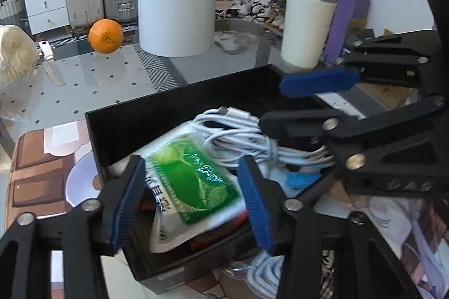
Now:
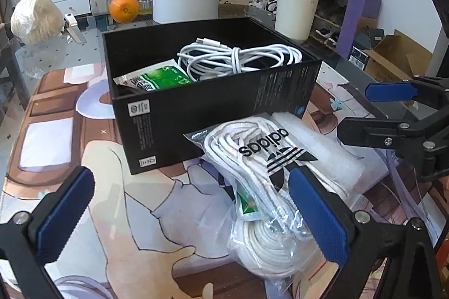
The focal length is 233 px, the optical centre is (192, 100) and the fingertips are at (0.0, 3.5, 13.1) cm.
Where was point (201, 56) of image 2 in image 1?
[224, 131]
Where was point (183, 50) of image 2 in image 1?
[198, 119]
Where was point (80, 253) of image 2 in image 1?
out of view
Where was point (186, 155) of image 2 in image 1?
[215, 265]
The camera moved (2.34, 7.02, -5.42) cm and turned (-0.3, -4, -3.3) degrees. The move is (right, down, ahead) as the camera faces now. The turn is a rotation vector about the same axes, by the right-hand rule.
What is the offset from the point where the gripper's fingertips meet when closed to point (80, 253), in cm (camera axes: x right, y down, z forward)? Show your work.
Match in image 1: out of view, so can't triangulate
Depth ≈ 11.5 cm
Right of the camera ≈ -7.3 cm
Down from the camera ≈ 10.1 cm
Offset = (right, down, depth) − fingertips = (-7.3, 10.1, 11.5) − (0.0, 3.5, 13.1) = (-7.3, 6.6, -1.6) cm
Would the fingertips close on that exact spot? no
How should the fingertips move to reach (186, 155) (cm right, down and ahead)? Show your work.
Match in image 1: (215, 265)
Lens distortion: too large to triangulate
Depth ≈ 18.1 cm
Right of the camera = (x − centre x) × depth ÷ focal length = (186 − 192) × 18.1 ÷ 233 = -0.5 cm
Down from the camera = (y − centre y) × depth ÷ focal length = (155 − 100) × 18.1 ÷ 233 = 4.3 cm
Offset = (right, down, depth) − fingertips = (-0.5, 4.3, 18.1) − (0.0, 3.5, 13.1) = (-0.5, 0.8, 5.0) cm
Would the fingertips close on that exact spot? no
